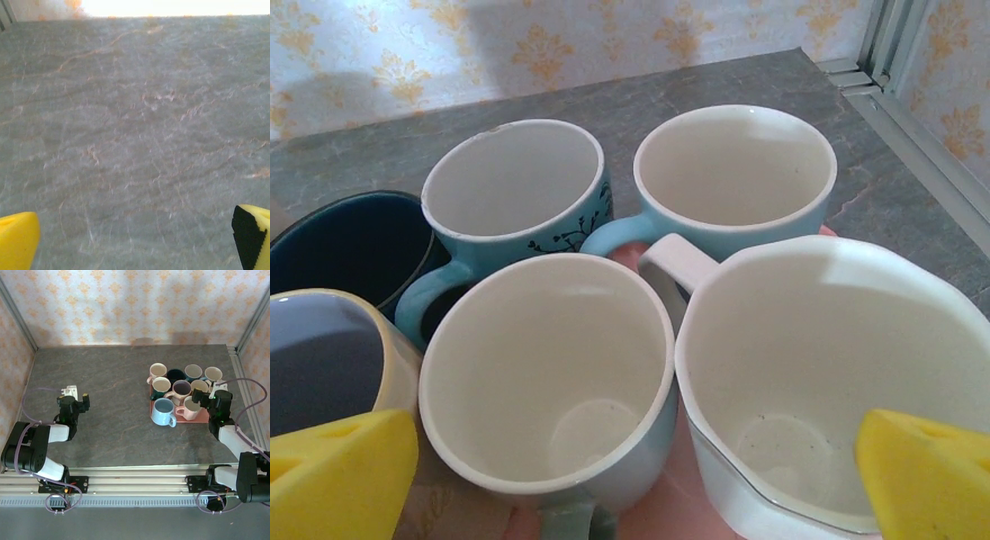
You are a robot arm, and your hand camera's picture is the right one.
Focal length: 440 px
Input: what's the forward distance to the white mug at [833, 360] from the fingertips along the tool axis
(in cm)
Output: Ignoring sideways offset, the white mug at [833, 360] is ahead of the fingertips along the approach axis by 6.4 centimeters.
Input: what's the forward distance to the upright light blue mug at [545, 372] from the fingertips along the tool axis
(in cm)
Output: Ignoring sideways offset, the upright light blue mug at [545, 372] is ahead of the fingertips along the approach axis by 8.4 centimeters.
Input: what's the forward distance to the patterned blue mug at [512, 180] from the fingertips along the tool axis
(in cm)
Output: Ignoring sideways offset, the patterned blue mug at [512, 180] is ahead of the fingertips along the approach axis by 14.8 centimeters.
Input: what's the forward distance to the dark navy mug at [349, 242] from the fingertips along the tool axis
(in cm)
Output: Ignoring sideways offset, the dark navy mug at [349, 242] is ahead of the fingertips along the approach axis by 14.6 centimeters.
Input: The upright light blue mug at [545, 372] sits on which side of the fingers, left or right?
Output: With respect to the fingers, the upright light blue mug at [545, 372] is located on the left.
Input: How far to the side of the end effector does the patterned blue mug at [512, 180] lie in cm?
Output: The lateral move that lines the hand up with the patterned blue mug at [512, 180] is 6.2 centimeters to the left.
